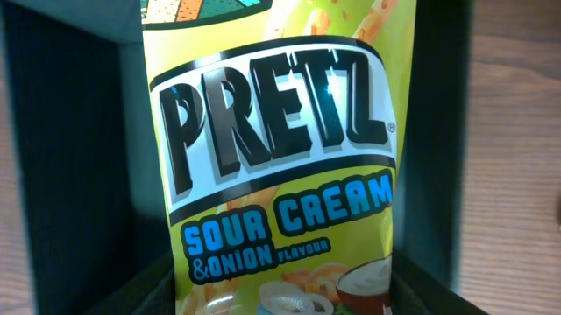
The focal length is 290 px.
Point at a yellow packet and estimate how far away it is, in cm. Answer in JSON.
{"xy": [279, 73], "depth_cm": 6.8}
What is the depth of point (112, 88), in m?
0.19
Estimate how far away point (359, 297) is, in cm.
6.7
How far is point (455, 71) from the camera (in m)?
0.17
